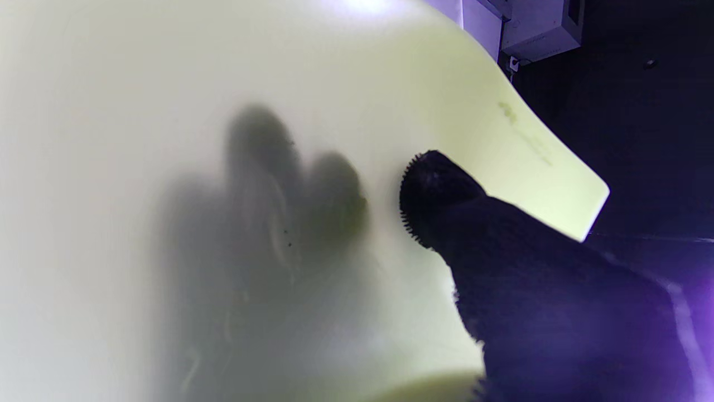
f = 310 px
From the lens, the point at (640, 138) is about 1.81 metres away.
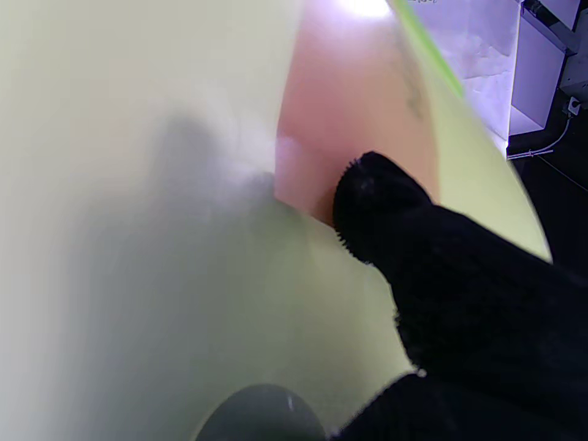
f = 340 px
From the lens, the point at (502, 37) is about 1.01 metres away.
